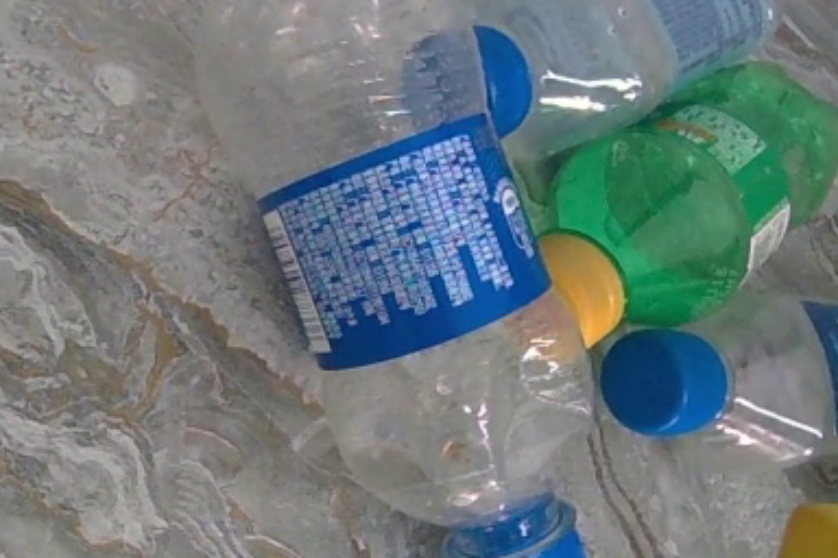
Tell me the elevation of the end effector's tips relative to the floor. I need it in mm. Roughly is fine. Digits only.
96
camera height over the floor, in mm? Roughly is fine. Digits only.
177
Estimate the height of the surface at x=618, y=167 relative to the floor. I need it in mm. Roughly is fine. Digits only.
39
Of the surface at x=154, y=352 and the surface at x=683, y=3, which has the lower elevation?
surface at x=154, y=352
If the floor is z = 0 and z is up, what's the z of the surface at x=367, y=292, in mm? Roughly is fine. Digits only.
42
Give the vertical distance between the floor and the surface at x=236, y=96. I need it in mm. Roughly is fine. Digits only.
30
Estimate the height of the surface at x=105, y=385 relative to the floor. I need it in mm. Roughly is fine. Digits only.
0
